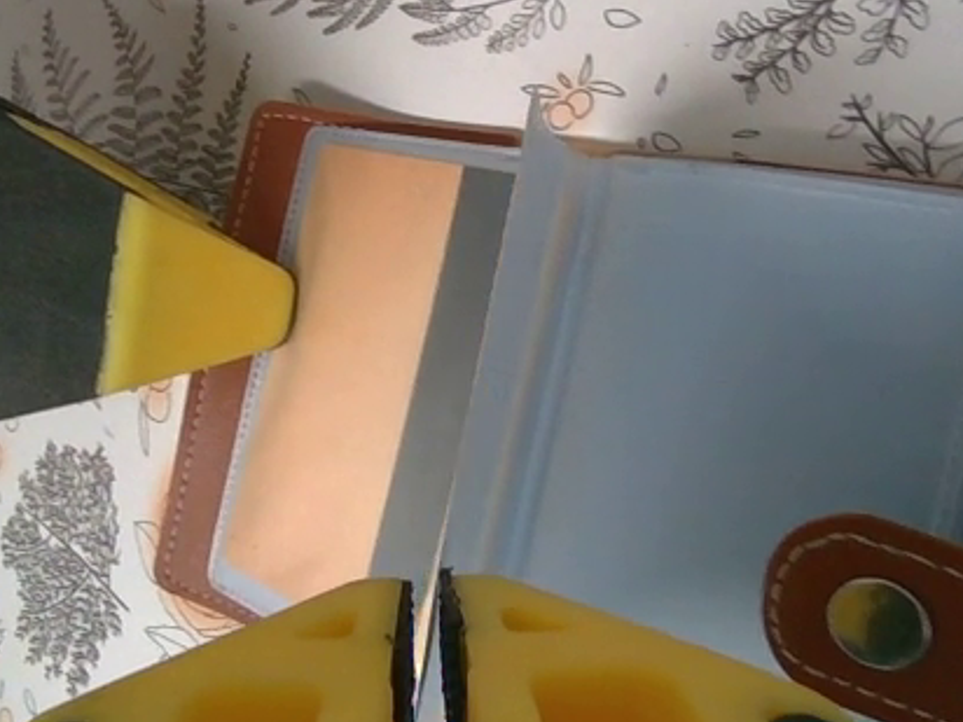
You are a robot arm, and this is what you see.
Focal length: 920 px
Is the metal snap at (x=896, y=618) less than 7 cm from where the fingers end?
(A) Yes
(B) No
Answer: (A) Yes
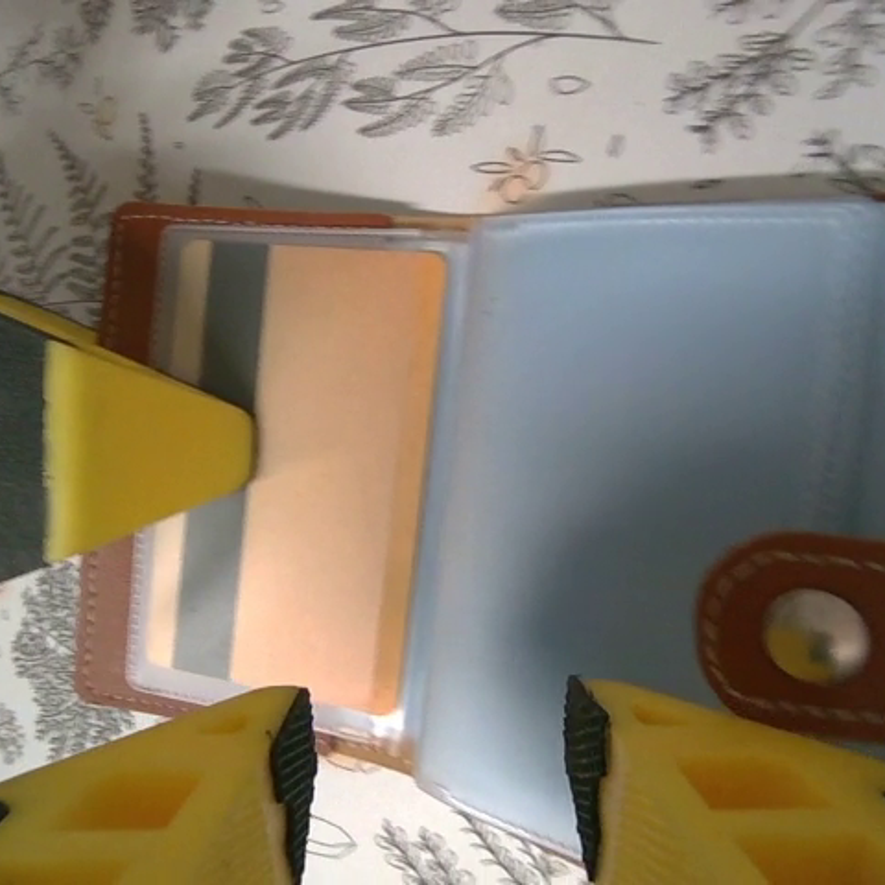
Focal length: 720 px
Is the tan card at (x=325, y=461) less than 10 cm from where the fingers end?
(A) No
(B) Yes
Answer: (B) Yes
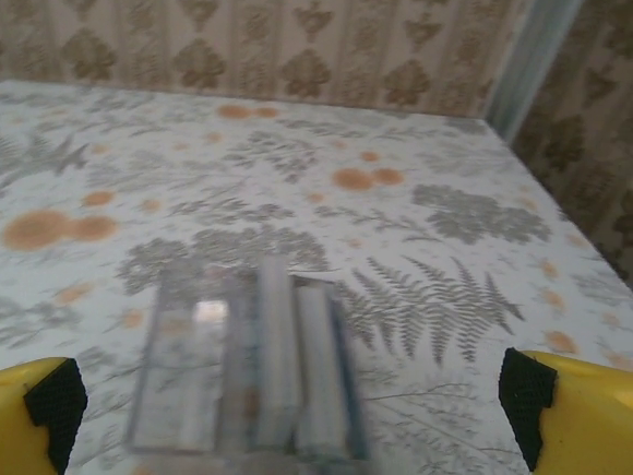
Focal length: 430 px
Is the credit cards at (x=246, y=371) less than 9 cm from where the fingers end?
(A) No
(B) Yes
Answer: (A) No
